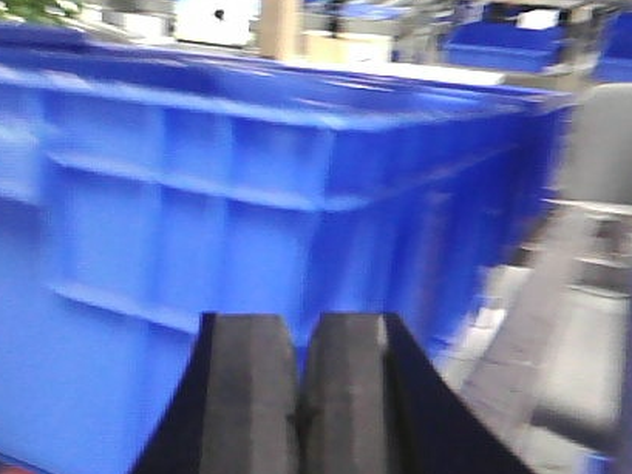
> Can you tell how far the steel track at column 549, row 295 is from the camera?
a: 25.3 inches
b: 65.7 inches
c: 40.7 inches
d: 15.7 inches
a
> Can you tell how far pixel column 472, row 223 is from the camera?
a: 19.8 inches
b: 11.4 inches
a
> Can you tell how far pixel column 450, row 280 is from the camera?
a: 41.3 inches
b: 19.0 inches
b
